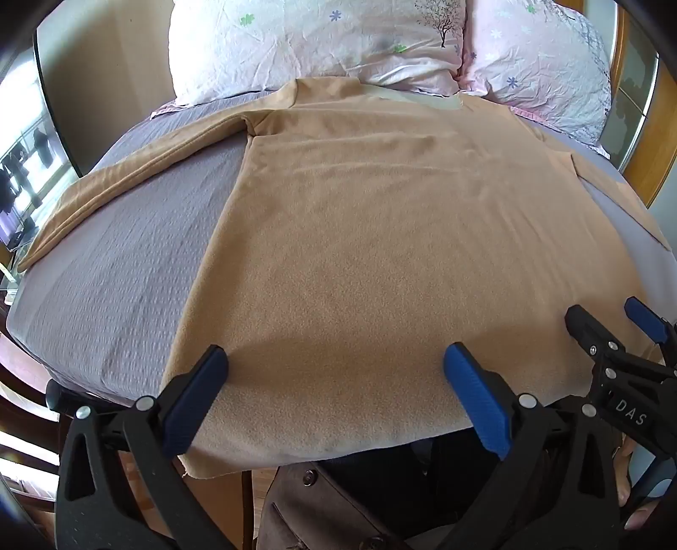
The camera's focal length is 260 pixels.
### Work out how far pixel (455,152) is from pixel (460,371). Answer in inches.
8.2 inches

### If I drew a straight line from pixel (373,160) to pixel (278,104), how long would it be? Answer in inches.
7.5 inches

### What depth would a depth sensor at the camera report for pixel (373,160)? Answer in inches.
7.8 inches

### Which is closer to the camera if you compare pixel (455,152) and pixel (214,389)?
pixel (214,389)

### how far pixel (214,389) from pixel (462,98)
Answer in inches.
19.5 inches

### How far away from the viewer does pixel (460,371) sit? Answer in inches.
3.7 inches

